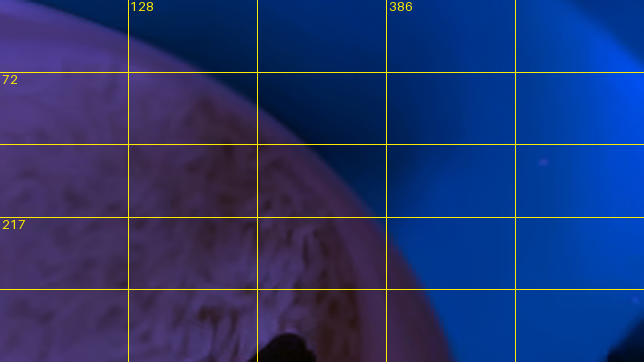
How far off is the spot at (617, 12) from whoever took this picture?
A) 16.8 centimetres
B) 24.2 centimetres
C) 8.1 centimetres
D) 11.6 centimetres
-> D
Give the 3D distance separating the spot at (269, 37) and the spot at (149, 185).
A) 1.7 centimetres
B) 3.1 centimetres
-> B
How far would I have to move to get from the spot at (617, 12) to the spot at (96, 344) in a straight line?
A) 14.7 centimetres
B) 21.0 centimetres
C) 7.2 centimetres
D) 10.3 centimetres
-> D
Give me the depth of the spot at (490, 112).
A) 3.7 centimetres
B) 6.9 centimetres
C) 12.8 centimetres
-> C
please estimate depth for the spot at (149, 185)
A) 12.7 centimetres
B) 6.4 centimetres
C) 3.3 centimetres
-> A
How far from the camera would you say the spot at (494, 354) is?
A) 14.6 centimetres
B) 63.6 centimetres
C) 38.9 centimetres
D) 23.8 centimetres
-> A
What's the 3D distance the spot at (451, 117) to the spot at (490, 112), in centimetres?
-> 0.7 centimetres
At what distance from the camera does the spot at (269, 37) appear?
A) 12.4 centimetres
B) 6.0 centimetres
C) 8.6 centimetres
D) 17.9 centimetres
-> A
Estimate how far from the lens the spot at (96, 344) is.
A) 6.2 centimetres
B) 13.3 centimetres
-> B
